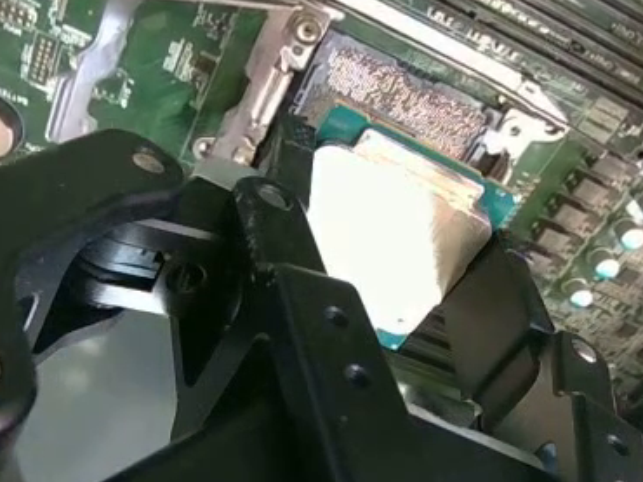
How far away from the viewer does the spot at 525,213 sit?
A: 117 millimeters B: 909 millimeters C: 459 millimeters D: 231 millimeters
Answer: D
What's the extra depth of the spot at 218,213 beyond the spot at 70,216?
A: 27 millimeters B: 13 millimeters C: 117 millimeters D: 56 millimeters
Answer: A
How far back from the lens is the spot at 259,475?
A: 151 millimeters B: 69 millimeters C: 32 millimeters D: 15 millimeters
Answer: B
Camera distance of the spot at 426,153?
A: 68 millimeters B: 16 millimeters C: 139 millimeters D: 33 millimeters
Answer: C
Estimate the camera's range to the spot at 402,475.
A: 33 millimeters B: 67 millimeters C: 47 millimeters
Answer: B
